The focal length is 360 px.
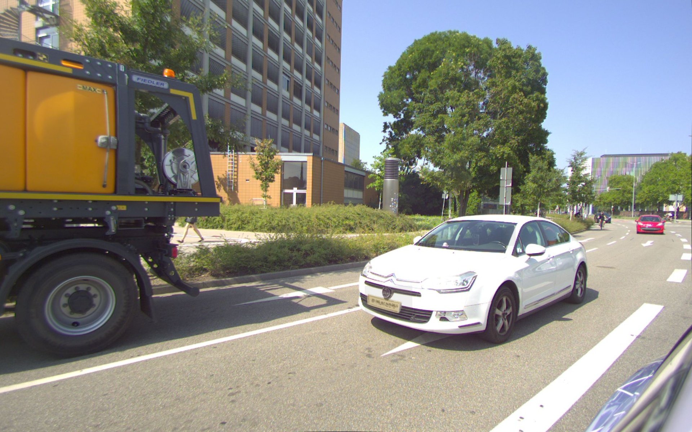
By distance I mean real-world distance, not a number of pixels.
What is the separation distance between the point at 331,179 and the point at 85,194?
2603cm

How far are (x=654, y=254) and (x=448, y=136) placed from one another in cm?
847

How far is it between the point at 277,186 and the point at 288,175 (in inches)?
72.3

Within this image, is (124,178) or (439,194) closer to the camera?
(124,178)

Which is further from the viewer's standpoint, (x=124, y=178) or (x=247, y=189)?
(x=247, y=189)

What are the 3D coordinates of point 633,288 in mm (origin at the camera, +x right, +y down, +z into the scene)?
(5771, 1450, 7064)

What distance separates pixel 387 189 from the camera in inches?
846

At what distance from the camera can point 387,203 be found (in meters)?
21.5

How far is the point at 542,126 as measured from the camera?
32.0 meters

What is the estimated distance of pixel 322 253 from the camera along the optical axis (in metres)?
9.44

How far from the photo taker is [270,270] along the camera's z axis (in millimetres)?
8248

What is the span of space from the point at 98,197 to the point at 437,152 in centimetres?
1277

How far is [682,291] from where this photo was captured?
6.75 meters

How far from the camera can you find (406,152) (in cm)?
4108

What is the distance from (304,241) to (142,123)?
4.87m

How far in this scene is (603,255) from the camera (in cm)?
1264

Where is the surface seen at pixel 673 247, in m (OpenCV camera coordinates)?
(14.34, 1.50, 15.44)

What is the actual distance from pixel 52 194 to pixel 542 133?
36114 millimetres

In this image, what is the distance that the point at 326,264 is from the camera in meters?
9.36

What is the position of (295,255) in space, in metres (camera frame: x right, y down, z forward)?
(-1.20, 1.08, 9.21)

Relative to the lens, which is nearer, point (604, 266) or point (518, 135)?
point (604, 266)

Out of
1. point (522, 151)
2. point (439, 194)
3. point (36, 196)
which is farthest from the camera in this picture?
point (439, 194)

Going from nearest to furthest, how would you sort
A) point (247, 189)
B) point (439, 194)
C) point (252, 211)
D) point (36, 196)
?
1. point (36, 196)
2. point (252, 211)
3. point (247, 189)
4. point (439, 194)
